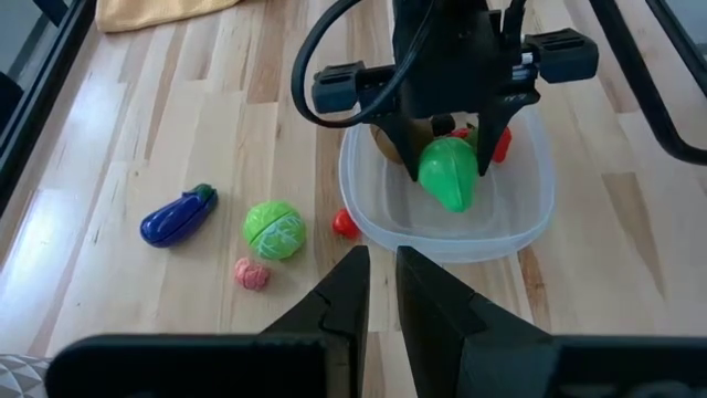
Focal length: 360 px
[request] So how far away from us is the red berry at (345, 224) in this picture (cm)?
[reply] About 31.4cm
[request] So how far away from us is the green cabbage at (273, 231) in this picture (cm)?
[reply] About 29.1cm
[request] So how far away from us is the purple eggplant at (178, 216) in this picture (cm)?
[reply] About 31.5cm
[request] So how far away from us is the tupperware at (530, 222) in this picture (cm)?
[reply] About 31.3cm
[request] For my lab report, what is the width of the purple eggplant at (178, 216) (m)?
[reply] About 0.033m
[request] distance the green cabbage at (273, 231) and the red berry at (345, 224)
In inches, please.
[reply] About 2.5in
